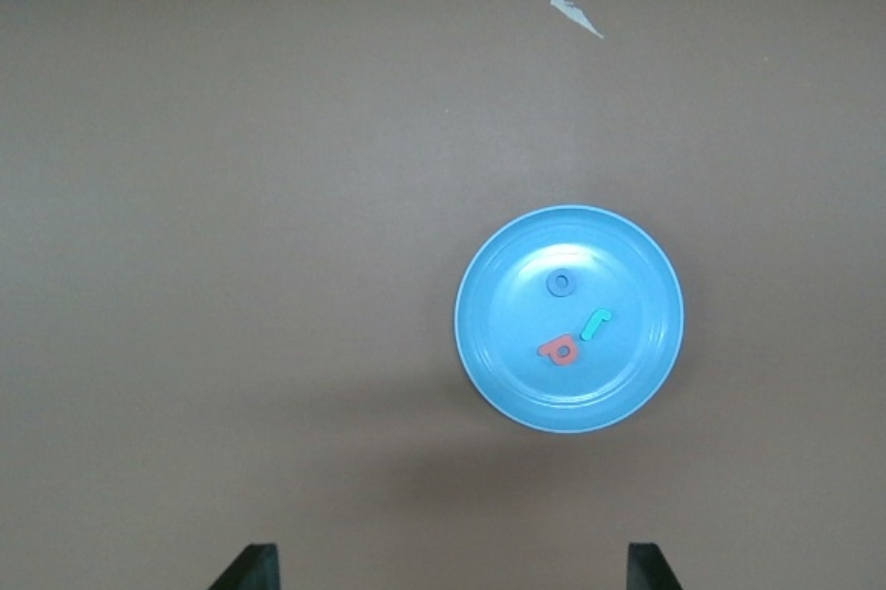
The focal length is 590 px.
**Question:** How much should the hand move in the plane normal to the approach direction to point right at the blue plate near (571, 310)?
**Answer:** 7.9 centimeters right and 5.0 centimeters up.

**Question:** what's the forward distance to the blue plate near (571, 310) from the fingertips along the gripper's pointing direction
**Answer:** 36.8 centimeters.

